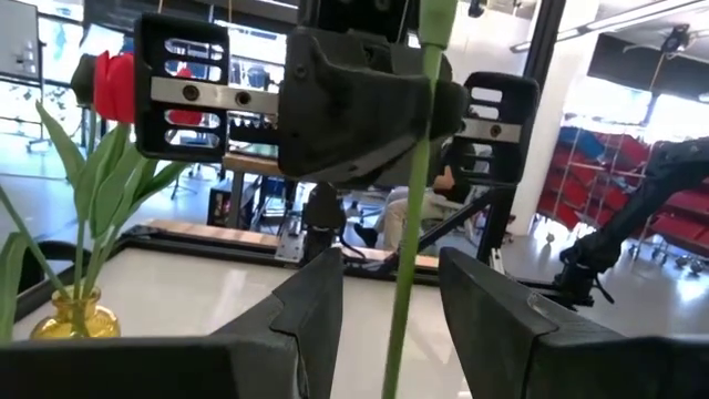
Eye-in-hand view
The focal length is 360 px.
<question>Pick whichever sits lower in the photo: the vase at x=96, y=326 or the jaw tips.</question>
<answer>the vase at x=96, y=326</answer>
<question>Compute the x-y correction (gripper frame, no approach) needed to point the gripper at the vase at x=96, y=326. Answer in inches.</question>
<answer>left by 9.7 / down by 6.2</answer>
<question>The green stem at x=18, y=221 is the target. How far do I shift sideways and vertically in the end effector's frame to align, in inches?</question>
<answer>left by 11.0 / down by 2.1</answer>
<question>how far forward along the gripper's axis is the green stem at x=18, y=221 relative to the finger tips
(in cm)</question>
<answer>16.1</answer>
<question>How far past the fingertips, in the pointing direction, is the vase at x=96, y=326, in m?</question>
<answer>0.165</answer>
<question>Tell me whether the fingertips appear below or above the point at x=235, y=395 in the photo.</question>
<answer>above</answer>
